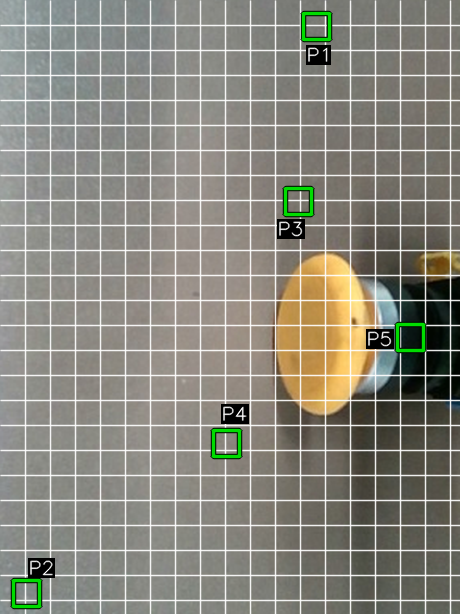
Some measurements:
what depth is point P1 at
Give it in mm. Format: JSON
{"value_mm": 177}
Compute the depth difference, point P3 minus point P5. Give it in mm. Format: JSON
{"value_mm": 29}
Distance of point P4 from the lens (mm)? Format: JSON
{"value_mm": 160}
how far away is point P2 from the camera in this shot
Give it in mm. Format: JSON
{"value_mm": 143}
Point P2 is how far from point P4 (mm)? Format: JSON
{"value_mm": 56}
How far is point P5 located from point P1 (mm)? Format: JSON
{"value_mm": 97}
